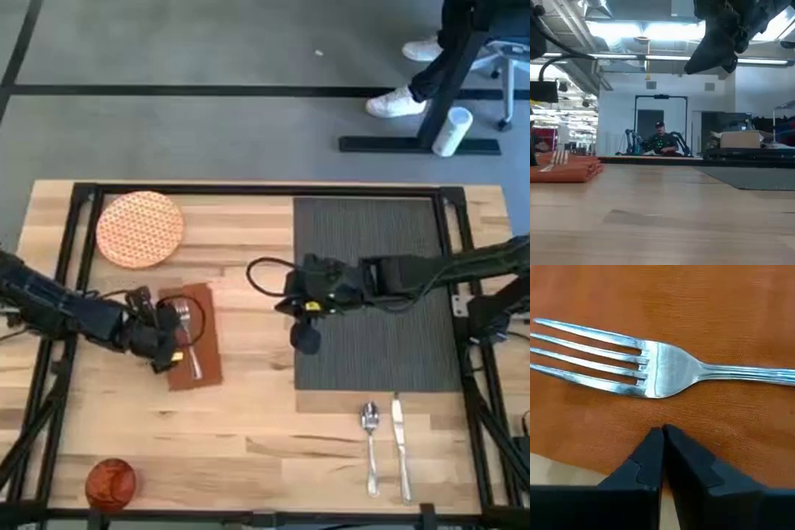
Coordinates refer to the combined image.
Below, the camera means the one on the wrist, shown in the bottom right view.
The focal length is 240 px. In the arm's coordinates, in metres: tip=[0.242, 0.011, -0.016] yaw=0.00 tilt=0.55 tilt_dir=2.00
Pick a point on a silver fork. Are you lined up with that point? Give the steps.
Silver fork: pixel (664, 368)
Spot straight below the gripper: (658, 441)
Error right in the image ≈ 0.005 m
Error up in the image ≈ 0.031 m
Image right, in the arm's axes = (cos(yaw), sin(yaw)) = (cos(0.00), sin(0.00)) = (1.000, 0.000)
Image up, in the arm's axes = (-sin(yaw), cos(yaw)) = (0.000, 1.000)
Move = error right · image right + error up · image up = 0.005 · (1.000, 0.000) + 0.031 · (0.000, 1.000) = (0.005, 0.031) m
Goal = tip + move = (0.242, 0.011) + (0.005, 0.031) = (0.247, 0.042) m
Length of the move = √(0.005² + 0.031²) = 0.031 m
Lined up (within 0.02 m)? 0.031 ≥ 0.02, so no
